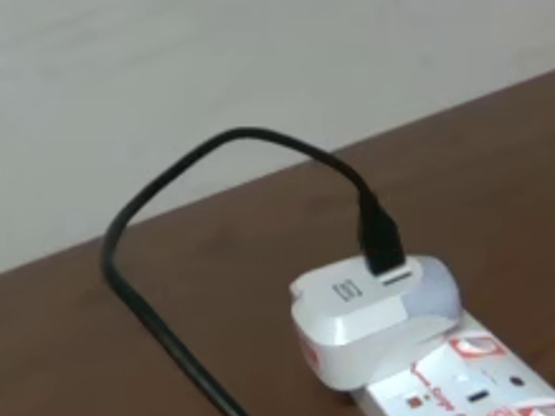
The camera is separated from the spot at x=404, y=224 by 52.5 cm.
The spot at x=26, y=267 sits 60.1 cm from the camera.
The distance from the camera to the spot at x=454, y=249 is 48.2 cm.
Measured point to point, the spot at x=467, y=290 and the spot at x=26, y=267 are 32.9 cm apart.
